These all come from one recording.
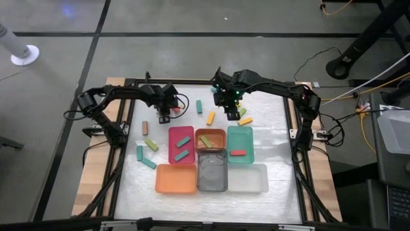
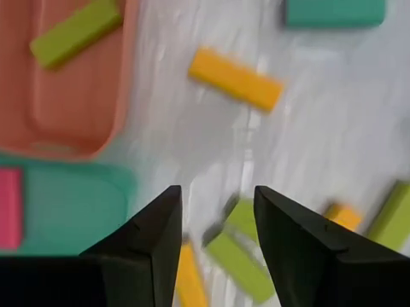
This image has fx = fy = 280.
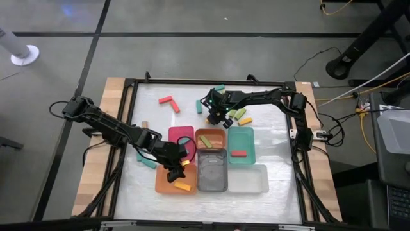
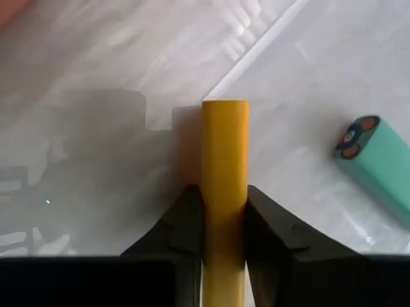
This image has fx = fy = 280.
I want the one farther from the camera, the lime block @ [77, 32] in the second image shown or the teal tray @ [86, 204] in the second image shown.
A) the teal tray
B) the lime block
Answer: A)
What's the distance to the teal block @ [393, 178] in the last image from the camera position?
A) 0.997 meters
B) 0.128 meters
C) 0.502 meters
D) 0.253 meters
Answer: B)
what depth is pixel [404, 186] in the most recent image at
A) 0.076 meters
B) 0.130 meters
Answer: B)
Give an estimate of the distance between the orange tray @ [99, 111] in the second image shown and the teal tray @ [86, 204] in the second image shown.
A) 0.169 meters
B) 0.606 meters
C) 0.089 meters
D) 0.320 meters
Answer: C)
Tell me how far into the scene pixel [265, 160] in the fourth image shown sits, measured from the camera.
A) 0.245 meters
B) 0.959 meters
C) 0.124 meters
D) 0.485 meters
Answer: C)
